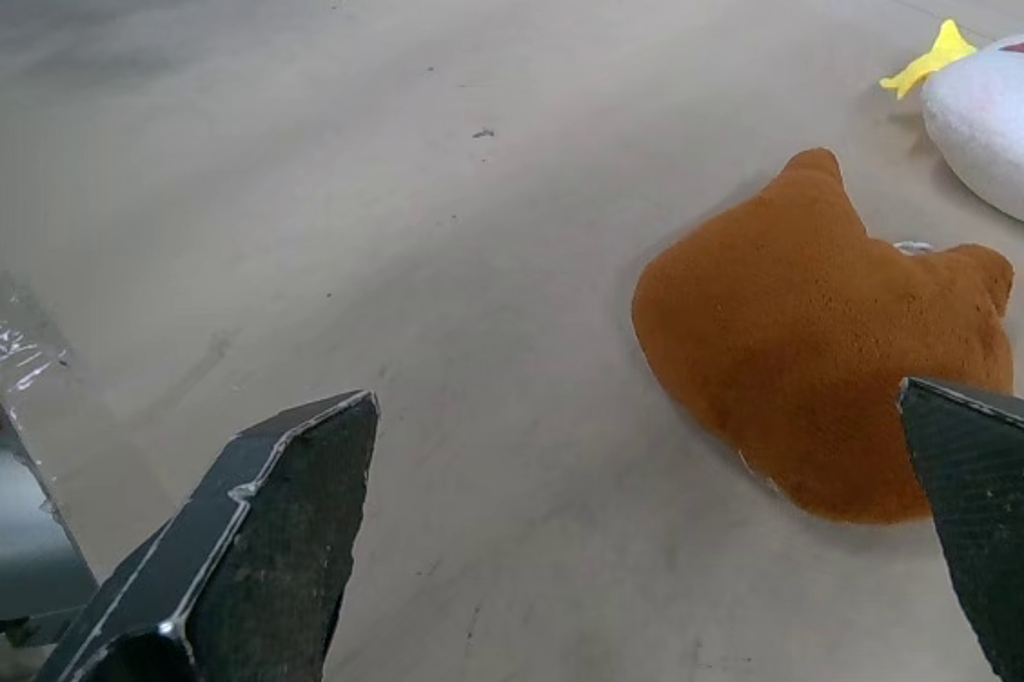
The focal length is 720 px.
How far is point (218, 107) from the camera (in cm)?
28.3
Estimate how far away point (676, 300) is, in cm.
18.8
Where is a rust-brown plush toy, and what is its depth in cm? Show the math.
Location: (785, 323)
Opposite edges: (743, 456), (885, 244)
Size in the image = √((885 - 743)² + (456 - 244)²) = 255 px
Actual size ≈ 6.4 cm
Distance = focal length · actual size / size in the image = 720 · 6.4 / 255 = 18.1 cm
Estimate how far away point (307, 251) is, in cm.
23.3
